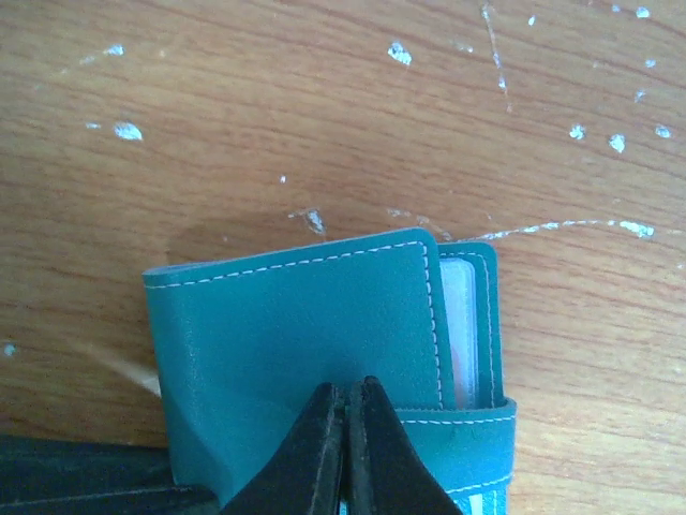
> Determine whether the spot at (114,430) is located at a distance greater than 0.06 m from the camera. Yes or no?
yes
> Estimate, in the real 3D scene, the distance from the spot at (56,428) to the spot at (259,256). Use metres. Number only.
0.066
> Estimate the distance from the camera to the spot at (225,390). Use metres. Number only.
0.086
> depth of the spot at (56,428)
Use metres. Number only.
0.097
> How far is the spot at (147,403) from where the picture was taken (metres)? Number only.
0.099
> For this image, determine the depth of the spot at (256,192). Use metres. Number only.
0.096
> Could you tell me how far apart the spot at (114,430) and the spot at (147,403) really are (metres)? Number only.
0.010
